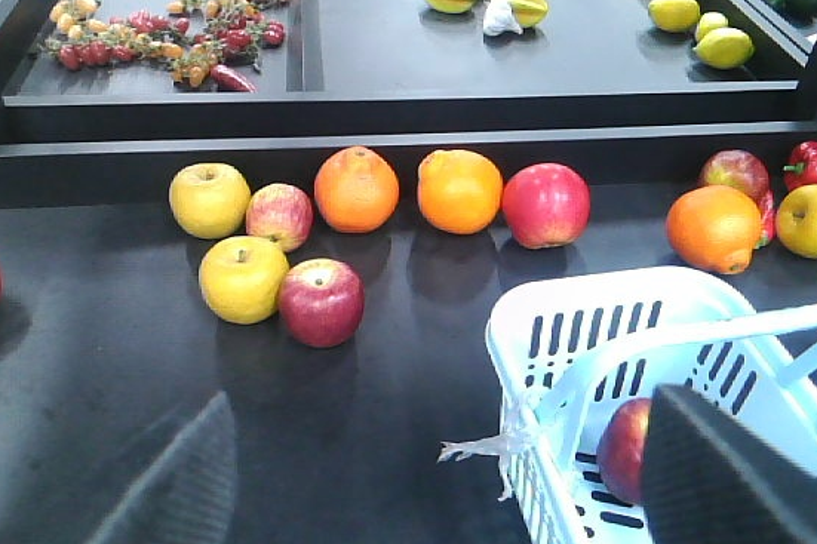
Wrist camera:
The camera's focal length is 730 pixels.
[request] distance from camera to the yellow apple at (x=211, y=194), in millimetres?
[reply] Approx. 743 mm.
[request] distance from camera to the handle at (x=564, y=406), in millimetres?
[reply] Approx. 424 mm.
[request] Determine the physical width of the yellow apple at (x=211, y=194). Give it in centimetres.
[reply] Approx. 8 cm.
